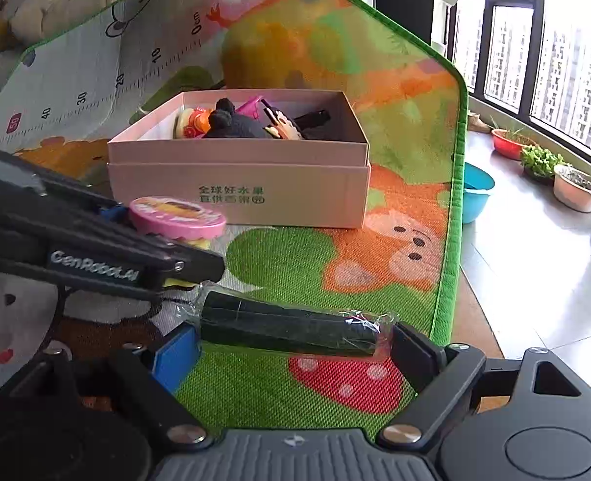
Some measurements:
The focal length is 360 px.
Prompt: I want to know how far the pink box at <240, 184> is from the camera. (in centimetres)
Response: 25.9 centimetres

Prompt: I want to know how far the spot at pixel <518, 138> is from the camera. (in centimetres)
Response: 213.3 centimetres

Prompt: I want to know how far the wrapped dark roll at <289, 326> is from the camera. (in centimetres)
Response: 12.6 centimetres

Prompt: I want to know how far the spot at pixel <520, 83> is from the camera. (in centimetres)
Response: 234.7 centimetres

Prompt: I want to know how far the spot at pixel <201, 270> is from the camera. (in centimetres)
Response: 15.5 centimetres

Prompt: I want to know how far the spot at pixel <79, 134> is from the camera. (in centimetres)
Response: 50.4 centimetres

